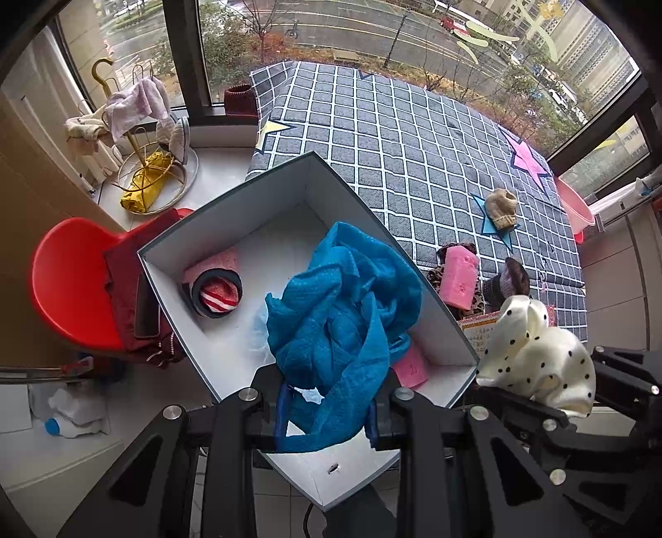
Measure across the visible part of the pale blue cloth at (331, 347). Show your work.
Actual size ≈ 4.5 cm
Edges: (268, 310), (384, 378)
Size in pixels = √((384 − 268)² + (378 − 310)²) = 134 px
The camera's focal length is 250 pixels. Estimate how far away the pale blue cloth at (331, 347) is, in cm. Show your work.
Distance = focal length × actual size / size in pixels = 250 × 4.5 / 134 = 8.4 cm
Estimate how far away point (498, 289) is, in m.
0.311
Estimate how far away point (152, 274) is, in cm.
18.6
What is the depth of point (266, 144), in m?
0.341
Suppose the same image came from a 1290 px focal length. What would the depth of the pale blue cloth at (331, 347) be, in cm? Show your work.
Distance = focal length × actual size / size in pixels = 1290 × 4.5 / 134 = 43.3 cm
